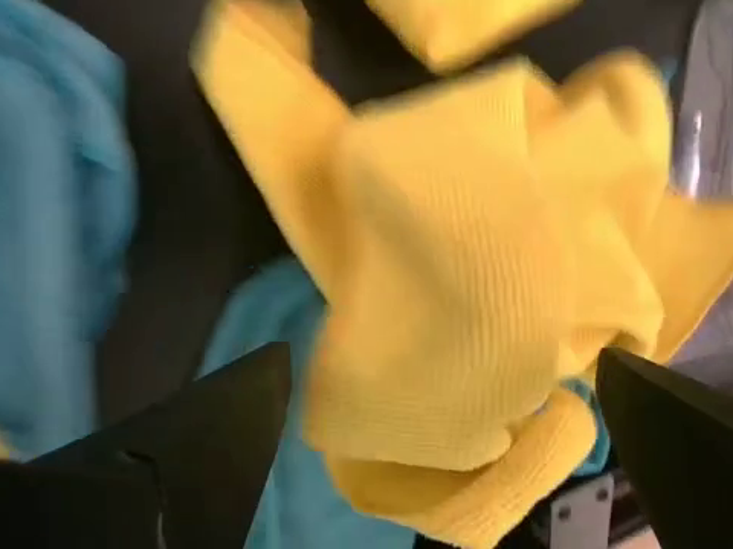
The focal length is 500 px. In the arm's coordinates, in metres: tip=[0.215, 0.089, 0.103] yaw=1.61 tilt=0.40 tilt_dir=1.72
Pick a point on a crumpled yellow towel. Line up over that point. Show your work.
Crumpled yellow towel: pixel (477, 246)
Going straight down, the gripper lands at: (409, 321)
Offset right in the picture: about 0.017 m
Offset up in the picture: about 0.020 m
Picture right, in the arm's axes = (cos(yaw), sin(yaw)) = (cos(1.61), sin(1.61)) = (-0.039, 0.999)
Picture up, in the arm's axes = (-sin(yaw), cos(yaw)) = (-0.999, -0.039)
Move = offset right * picture right + offset up * picture up = 0.017 * (-0.039, 0.999) + 0.020 * (-0.999, -0.039) = (-0.021, 0.016) m
New position = tip + move = (0.215, 0.089) + (-0.021, 0.016) = (0.194, 0.105) m
Distance to move = sqrt((-0.021)^2 + 0.016^2) = 0.026 m
Lined up before moving (within 0.02 m)? 0.026 >= 0.02, so no
